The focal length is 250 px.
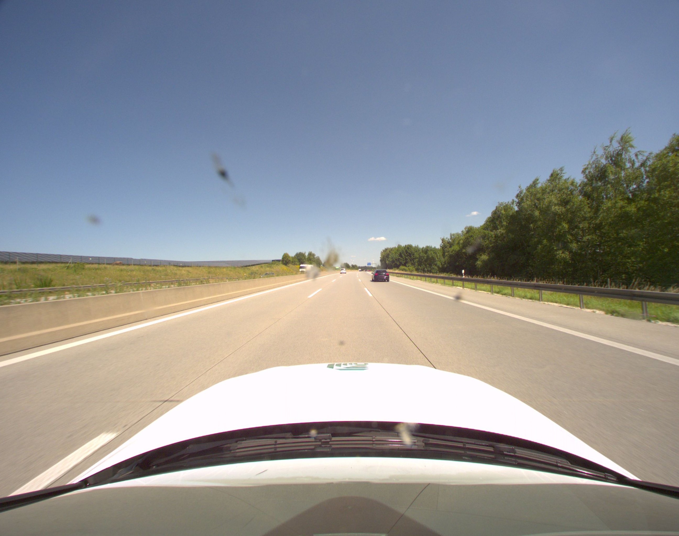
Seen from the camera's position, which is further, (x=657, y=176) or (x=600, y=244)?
(x=600, y=244)

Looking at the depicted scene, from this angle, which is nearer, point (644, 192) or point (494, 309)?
point (494, 309)

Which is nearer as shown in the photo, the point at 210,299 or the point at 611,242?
the point at 210,299

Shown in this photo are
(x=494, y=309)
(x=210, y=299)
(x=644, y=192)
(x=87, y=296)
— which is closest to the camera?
(x=87, y=296)

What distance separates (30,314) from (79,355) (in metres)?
1.84

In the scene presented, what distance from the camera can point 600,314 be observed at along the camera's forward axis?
784 centimetres

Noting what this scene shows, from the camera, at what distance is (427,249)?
51372 millimetres

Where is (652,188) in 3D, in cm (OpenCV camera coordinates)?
(2108, -524, 1735)

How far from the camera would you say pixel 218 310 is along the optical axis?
9.69 m

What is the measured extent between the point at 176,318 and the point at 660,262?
91.4ft

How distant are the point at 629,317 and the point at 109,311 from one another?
14.9 meters

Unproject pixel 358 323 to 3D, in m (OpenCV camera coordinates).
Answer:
(0.39, 1.57, 7.09)

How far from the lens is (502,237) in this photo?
38897mm

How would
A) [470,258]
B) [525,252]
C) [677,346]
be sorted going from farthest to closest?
[470,258] → [525,252] → [677,346]

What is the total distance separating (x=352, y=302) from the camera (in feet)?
38.1

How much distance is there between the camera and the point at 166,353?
15.3 feet

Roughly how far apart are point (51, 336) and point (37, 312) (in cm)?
59

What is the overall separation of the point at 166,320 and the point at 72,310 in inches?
83.6

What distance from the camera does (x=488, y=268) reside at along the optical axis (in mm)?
37639

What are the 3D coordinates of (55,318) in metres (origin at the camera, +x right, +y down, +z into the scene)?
(-6.49, 1.16, 5.70)

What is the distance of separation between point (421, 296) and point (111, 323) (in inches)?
494

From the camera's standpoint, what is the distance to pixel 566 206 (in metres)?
24.9

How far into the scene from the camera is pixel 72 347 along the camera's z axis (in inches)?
203
